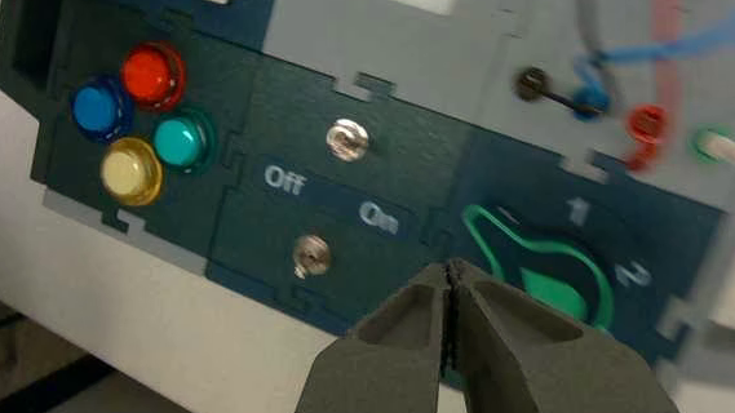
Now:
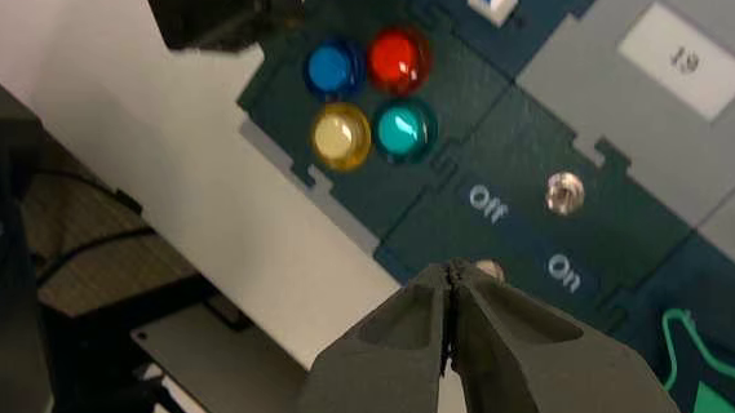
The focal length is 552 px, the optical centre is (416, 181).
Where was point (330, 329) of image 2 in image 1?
[198, 361]
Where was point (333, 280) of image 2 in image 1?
[188, 311]
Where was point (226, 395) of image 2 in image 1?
out of view
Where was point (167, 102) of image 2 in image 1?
out of view
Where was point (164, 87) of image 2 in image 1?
out of view
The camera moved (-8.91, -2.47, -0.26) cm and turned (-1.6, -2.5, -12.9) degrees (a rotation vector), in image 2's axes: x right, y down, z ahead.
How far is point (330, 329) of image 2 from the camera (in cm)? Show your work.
Match in image 1: (198, 361)
Lens distortion: small
With the camera's turn undone = (198, 361) rotated by (1.6, 2.5, 12.9) degrees = (195, 292)
Disparity in x = 195 − 330 = -135 px
Pixels from centre = 195 − 416 = -221 px
Depth = (focal length × move right − pixels from centre × move ahead) / disparity = (552 × (-8.91) − (-221) × (-0.26)) / (-135) = (-4918.32 − 57.46) / (-135) = -4975.78 / (-135) = 36.9 cm
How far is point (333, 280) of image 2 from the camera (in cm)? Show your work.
Match in image 1: (188, 311)
Lens distortion: small
With the camera's turn undone = (188, 311) rotated by (1.6, 2.5, 12.9) degrees = (196, 243)
Disparity in x = 196 − 333 = -137 px
Pixels from centre = 196 − 416 = -220 px
Depth = (focal length × move right − pixels from centre × move ahead) / disparity = (552 × (-8.91) − (-220) × (-0.26)) / (-137) = (-4918.32 − 57.2) / (-137) = -4975.52 / (-137) = 36.3 cm
